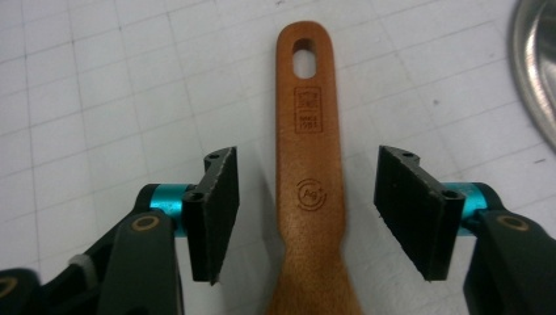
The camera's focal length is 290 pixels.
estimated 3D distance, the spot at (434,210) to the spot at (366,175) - 5.1 centimetres.
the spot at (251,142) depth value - 11.9 centimetres.
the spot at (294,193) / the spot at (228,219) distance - 2.9 centimetres.
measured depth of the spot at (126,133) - 12.3 centimetres.
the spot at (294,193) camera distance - 10.3 centimetres.
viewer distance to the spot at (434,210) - 6.2 centimetres.
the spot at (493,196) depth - 6.8 centimetres.
